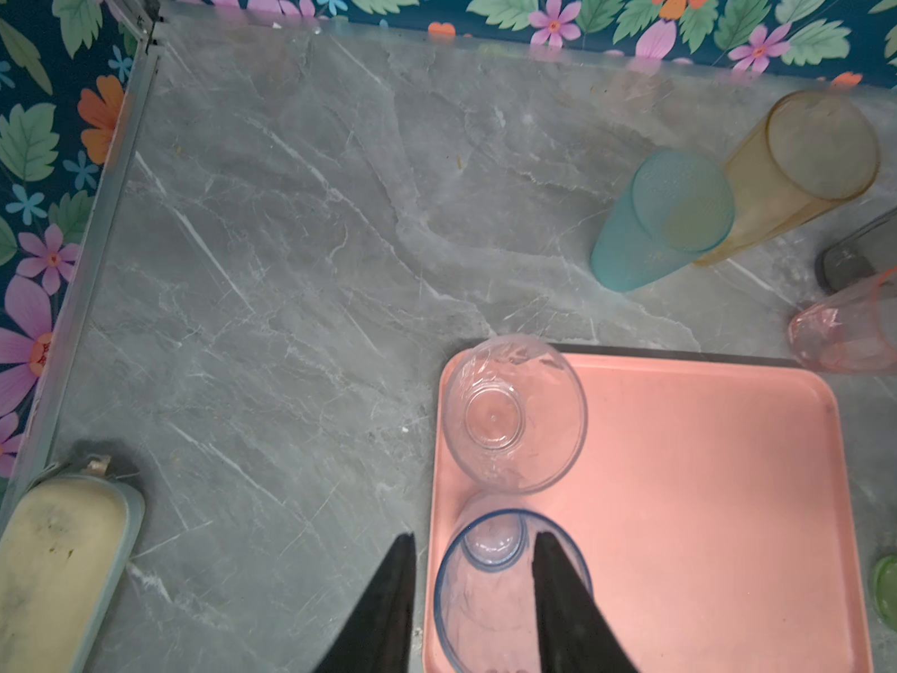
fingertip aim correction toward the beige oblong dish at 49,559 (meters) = left 0.306, down 0.162
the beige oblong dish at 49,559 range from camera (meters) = 0.265
